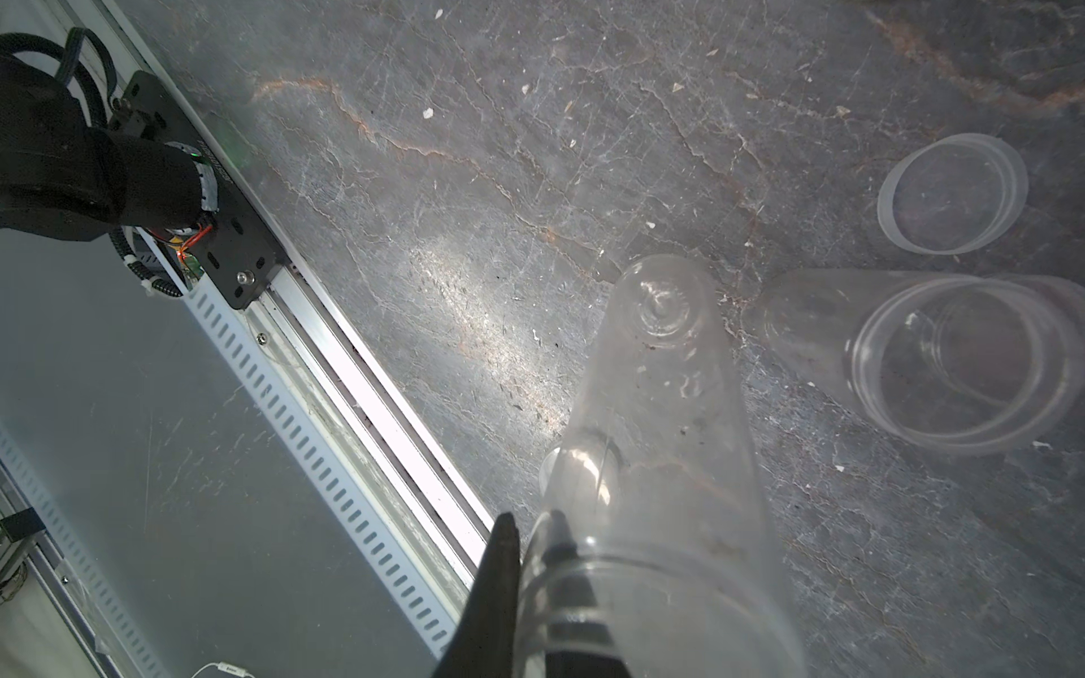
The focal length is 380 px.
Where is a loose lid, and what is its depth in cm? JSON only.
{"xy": [951, 194], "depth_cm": 20.4}
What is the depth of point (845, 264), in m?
0.221
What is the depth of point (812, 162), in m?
0.218
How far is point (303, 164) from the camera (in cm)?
30.2
